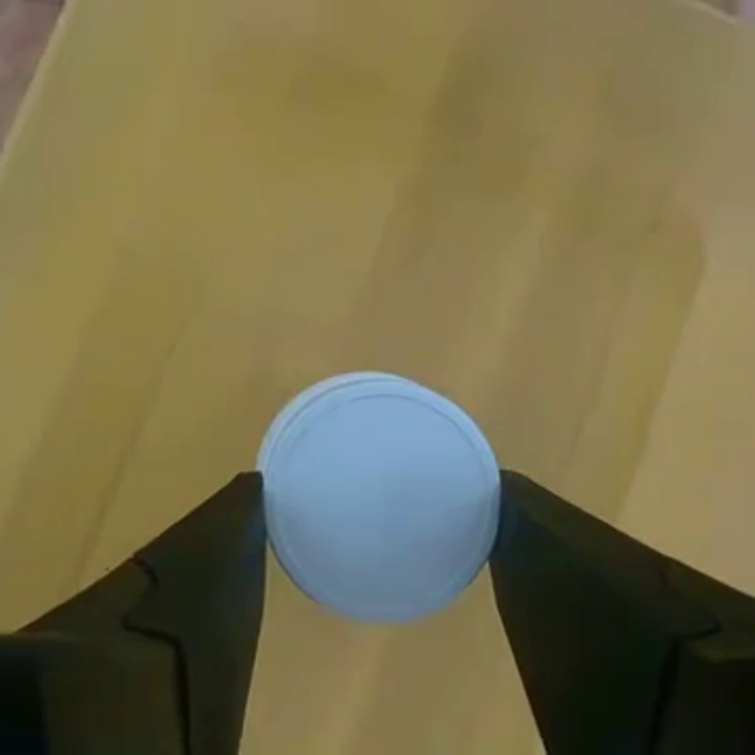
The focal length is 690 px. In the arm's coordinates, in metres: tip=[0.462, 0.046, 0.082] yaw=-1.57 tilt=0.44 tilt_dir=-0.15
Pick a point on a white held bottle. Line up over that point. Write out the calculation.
White held bottle: at (376, 523)
Going straight down, the gripper lands at: (380, 499)
Offset right in the picture ≈ -0.002 m
Offset up in the picture ≈ -0.002 m
Picture right, in the arm's axes = (cos(yaw), sin(yaw)) = (cos(-1.57), sin(-1.57)) = (0.001, -1.000)
Picture up, in the arm's axes = (-sin(yaw), cos(yaw)) = (1.000, 0.001)
Move = offset right · picture right + offset up · picture up = -0.002 · (0.001, -1.000) + (-0.002) · (1.000, 0.001) = (-0.002, 0.002) m
Target = tip + move = (0.462, 0.046) + (-0.002, 0.002) = (0.460, 0.048) m
Length of the move = √((-0.002)² + 0.002²) = 0.003 m
Lined up to begin with (within 0.02 m)? 0.003 < 0.02, so yes
